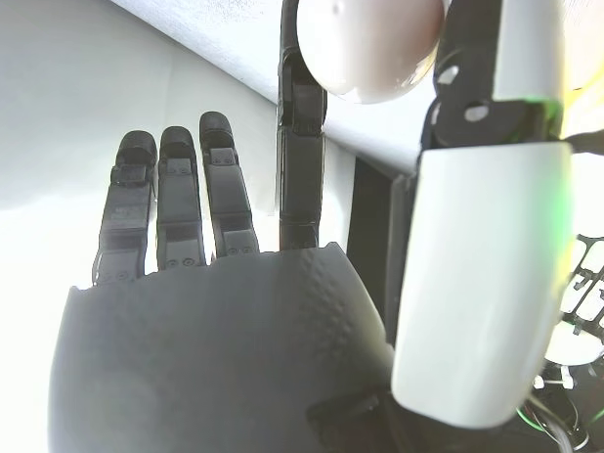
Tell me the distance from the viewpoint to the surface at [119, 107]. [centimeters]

Maybe 22.5 centimeters.

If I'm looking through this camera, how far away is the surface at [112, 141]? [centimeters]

22.4 centimeters, roughly.

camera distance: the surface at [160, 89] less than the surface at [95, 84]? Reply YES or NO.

NO

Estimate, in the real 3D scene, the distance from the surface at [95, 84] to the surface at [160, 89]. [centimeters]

5.0 centimeters or so.

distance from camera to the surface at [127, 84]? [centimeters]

22.8 centimeters.

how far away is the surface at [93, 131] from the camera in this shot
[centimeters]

Looks like 21.2 centimeters.

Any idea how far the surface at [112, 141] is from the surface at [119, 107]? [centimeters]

~2.6 centimeters

